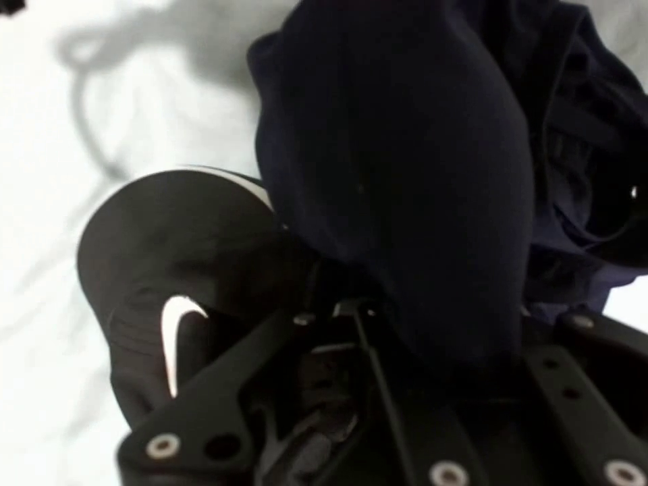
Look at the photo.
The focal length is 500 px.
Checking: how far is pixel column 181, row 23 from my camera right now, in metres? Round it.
Roughly 0.24 metres.

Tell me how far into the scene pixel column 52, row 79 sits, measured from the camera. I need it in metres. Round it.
It's about 0.24 metres away.

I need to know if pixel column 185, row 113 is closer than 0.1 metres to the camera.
No.

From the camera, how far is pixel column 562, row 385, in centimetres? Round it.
Maybe 9 centimetres.

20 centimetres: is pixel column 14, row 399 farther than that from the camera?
Yes.

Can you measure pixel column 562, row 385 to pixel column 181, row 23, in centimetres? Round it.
About 23 centimetres apart.

